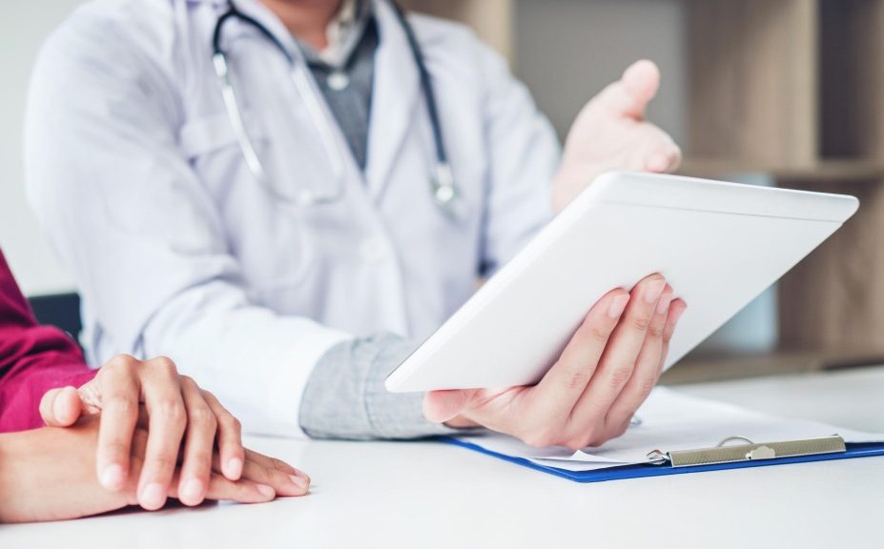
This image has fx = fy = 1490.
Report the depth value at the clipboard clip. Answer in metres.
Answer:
0.790 metres
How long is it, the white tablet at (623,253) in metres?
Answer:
0.247 metres
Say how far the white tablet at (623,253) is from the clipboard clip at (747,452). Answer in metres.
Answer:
0.147 metres
